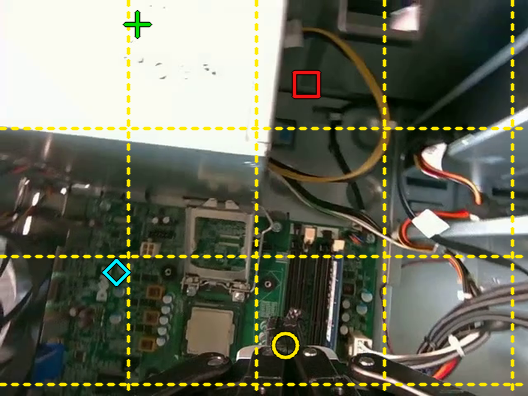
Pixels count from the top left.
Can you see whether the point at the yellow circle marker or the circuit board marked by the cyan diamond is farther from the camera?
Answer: circuit board marked by the cyan diamond
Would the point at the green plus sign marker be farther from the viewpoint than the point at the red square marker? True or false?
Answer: false
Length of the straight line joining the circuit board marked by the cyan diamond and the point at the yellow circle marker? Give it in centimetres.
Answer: 17
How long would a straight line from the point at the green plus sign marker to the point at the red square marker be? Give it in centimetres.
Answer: 17
